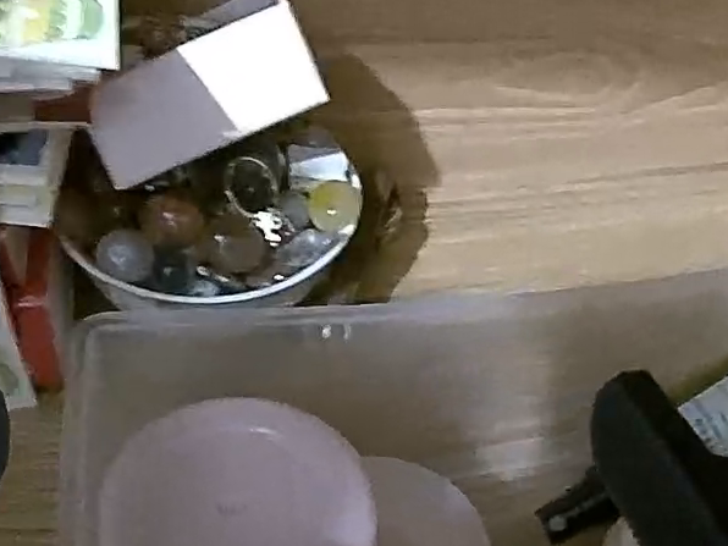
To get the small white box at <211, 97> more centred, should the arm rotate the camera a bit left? yes
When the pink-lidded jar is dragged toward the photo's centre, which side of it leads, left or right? right
